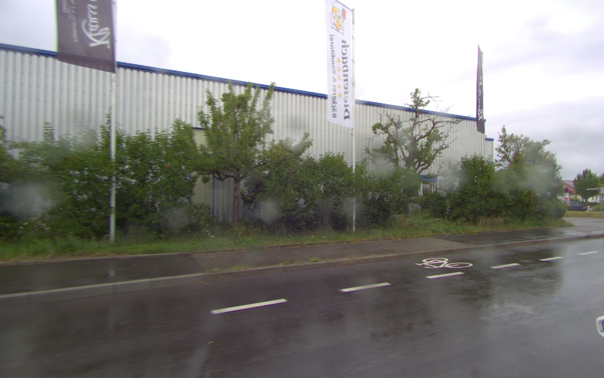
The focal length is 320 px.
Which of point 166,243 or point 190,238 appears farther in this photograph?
point 190,238

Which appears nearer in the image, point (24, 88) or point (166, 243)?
point (166, 243)

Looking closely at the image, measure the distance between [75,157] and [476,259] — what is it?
1408cm

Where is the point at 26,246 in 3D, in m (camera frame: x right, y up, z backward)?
(-5.90, -1.19, -6.83)

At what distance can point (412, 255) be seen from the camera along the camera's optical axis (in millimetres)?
7865

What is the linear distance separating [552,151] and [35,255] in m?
30.5

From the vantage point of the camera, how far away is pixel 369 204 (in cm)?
1132

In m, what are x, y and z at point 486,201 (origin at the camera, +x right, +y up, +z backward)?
(7.57, -0.49, -13.02)

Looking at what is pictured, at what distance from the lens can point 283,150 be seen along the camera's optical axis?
9.64m

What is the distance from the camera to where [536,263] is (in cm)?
1490

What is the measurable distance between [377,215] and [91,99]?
35.3 ft

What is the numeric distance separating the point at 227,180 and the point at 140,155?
494 centimetres

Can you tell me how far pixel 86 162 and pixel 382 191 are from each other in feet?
30.6

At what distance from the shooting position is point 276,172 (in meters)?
9.61

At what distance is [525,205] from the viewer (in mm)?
15469

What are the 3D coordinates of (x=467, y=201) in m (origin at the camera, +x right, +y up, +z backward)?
(7.00, -0.52, -13.42)

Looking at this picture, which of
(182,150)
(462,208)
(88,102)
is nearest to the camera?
(182,150)

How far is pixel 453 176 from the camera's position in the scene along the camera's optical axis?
549 inches

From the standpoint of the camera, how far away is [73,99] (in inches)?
428

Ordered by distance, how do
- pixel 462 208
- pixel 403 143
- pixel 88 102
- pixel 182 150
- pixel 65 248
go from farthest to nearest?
1. pixel 403 143
2. pixel 462 208
3. pixel 88 102
4. pixel 182 150
5. pixel 65 248

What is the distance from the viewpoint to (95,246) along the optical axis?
7107 mm

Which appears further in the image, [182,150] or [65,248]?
[182,150]

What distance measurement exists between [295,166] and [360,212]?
11.8 ft
